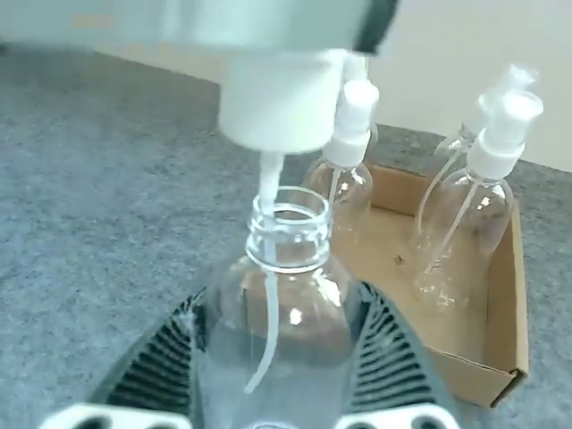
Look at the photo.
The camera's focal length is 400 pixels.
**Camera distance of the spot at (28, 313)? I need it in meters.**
That's 0.256 meters.

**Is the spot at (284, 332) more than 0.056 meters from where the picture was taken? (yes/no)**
yes

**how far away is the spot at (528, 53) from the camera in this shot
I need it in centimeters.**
Around 37.2 centimeters.

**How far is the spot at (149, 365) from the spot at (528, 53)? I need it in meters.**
Somewhere around 0.417 meters.

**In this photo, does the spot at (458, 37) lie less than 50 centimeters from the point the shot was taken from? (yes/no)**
yes

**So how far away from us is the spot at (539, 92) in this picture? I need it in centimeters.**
Somewhere near 38.5 centimeters.

